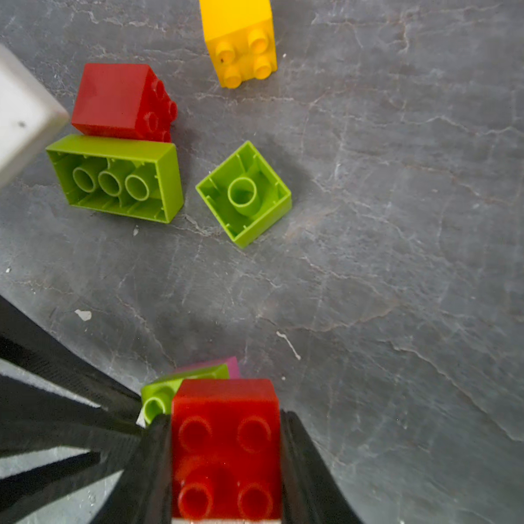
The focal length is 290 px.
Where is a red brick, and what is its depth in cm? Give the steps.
Location: (225, 449)
Endpoints: (172, 450), (280, 449)
Apparent span = sqrt((280 - 172)^2 + (450 - 449)^2) = 108 px
Real span ≈ 3.0 cm
Distance = focal length * real span / apparent span = 290 * 3.0 / 108 = 8.1 cm
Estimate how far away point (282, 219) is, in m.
0.149
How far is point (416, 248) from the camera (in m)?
0.132
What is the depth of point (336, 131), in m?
0.147
